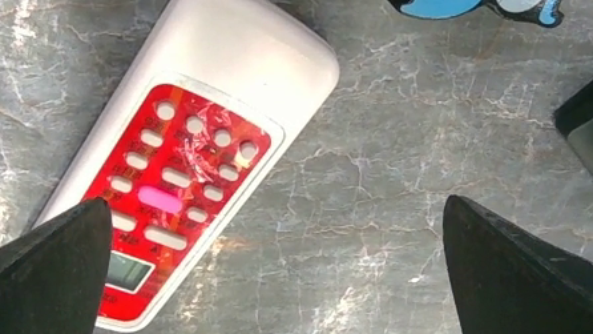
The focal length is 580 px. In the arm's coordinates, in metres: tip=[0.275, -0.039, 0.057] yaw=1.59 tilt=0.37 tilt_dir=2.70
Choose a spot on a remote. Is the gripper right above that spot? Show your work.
Remote: pixel (229, 81)
Spot straight below the gripper: (257, 146)
Error right in the picture ≈ -0.008 m
Error up in the picture ≈ 0.022 m
Picture right, in the arm's axes = (cos(yaw), sin(yaw)) = (cos(1.59), sin(1.59)) = (-0.019, 1.000)
Picture up, in the arm's axes = (-sin(yaw), cos(yaw)) = (-1.000, -0.019)
Move = error right × picture right + error up × picture up = -0.008 × (-0.019, 1.000) + 0.022 × (-1.000, -0.019) = (-0.022, -0.008) m
Goal = tip + move = (0.275, -0.039) + (-0.022, -0.008) = (0.253, -0.047) m
Length of the move = √((-0.022)² + (-0.008)²) = 0.023 m
Lined up (within 0.02 m)? 0.023 ≥ 0.02, so no
